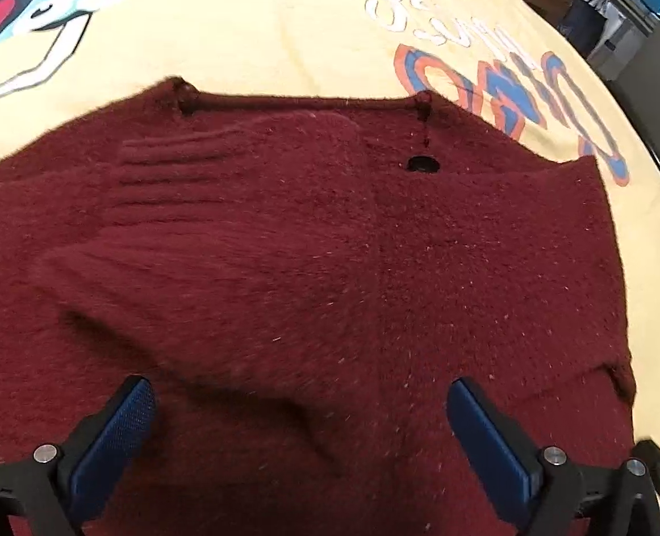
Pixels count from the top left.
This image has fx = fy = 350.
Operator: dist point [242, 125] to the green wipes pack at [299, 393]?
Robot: The camera can't see the green wipes pack from here.
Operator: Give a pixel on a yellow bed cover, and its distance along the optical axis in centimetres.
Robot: [267, 25], 24.5 cm
